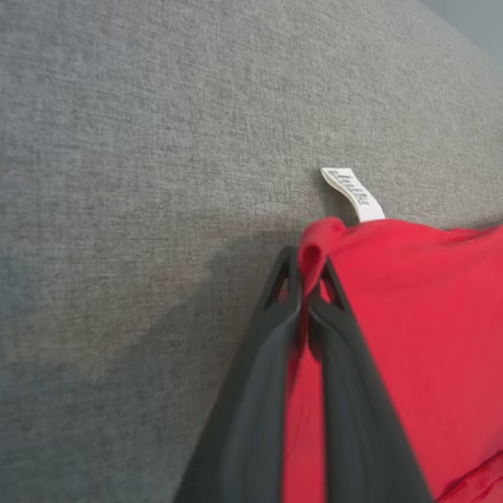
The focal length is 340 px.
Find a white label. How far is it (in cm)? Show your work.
Pixel: (353, 193)
Endpoints: (332, 167), (375, 219)
Size in pixels = sqrt((375 - 332)^2 + (219 - 167)^2) = 67 px
Physical size: about 3.1 cm
Distance from the camera = focal length * physical size / size in pixels = 340 * 3.1 / 67 = 15.7 cm
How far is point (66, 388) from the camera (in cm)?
8.9
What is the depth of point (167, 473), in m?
0.102
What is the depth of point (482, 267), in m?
0.206
